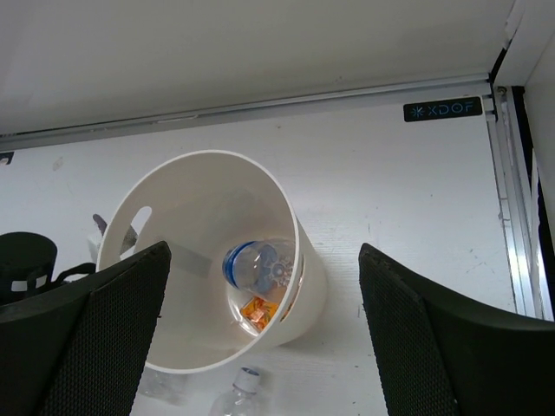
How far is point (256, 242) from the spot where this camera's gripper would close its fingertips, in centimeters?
27.6

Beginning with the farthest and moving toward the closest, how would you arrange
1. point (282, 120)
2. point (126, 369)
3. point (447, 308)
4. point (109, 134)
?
point (109, 134)
point (282, 120)
point (126, 369)
point (447, 308)

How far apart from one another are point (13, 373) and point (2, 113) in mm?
941

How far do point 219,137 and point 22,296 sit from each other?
15.85 inches

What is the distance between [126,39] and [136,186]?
1.091 feet

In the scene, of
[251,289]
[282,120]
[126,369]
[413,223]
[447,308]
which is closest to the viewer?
[447,308]

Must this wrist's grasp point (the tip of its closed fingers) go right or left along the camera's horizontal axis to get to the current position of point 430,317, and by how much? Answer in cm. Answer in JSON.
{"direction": "right", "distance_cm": 4.2}

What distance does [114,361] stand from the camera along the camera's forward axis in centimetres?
10.0

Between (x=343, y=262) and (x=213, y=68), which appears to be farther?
(x=213, y=68)

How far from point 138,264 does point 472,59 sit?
57.9 cm

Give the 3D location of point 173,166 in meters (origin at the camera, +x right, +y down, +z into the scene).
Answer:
(-0.101, -0.045, 0.328)

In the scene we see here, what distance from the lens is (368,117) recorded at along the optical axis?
556mm

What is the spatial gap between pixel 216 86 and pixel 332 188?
28.7 centimetres

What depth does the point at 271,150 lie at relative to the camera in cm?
58.8

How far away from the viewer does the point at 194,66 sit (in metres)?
0.572

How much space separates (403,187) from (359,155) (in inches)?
3.40

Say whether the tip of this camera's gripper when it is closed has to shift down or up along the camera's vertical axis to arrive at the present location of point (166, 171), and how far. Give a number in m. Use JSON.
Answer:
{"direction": "up", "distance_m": 0.057}

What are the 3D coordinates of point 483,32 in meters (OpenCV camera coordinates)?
(0.284, -0.250, 0.464)

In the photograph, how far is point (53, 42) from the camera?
0.547 metres

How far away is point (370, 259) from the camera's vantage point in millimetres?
129

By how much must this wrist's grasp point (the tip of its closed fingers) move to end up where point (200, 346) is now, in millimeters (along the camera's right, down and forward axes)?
(-75, 124, 209)

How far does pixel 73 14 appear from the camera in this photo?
0.493 metres

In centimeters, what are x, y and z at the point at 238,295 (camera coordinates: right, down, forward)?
(-5.6, 11.6, 47.7)

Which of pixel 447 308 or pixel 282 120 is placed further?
pixel 282 120

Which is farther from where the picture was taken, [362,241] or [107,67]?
[107,67]

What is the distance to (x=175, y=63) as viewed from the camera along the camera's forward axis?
0.569 meters

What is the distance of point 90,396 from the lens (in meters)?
0.088
